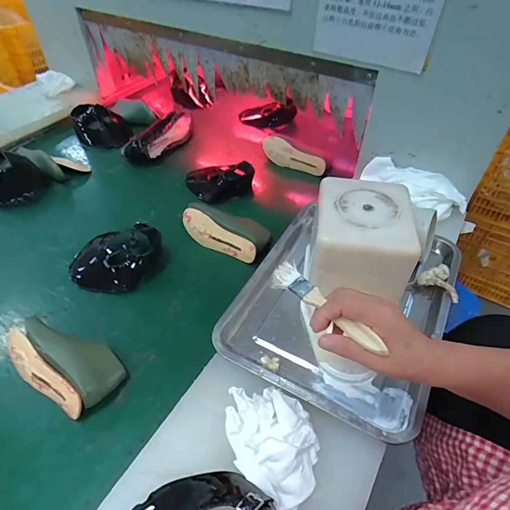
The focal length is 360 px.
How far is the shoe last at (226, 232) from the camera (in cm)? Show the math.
Opposite edges: (182, 212), (269, 245)
Real span parallel to the image plane ≈ 18.7 cm
Span in the image = √((269 - 182)² + (245 - 212)²) = 93 px
Depth = focal length × real span / span in the image = 360 × 18.7 / 93 = 72.4 cm
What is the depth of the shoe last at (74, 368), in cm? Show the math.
Opposite edges: (13, 327), (103, 398)
Real span parallel to the image plane ≈ 16.9 cm
Span in the image = √((103 - 13)² + (398 - 327)²) = 115 px
Depth = focal length × real span / span in the image = 360 × 16.9 / 115 = 52.9 cm
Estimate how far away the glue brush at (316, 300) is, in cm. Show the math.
Opposite edges: (273, 272), (388, 349)
Real span parallel to the image plane ≈ 14.8 cm
Span in the image = √((388 - 273)² + (349 - 272)²) = 138 px
Depth = focal length × real span / span in the image = 360 × 14.8 / 138 = 38.6 cm
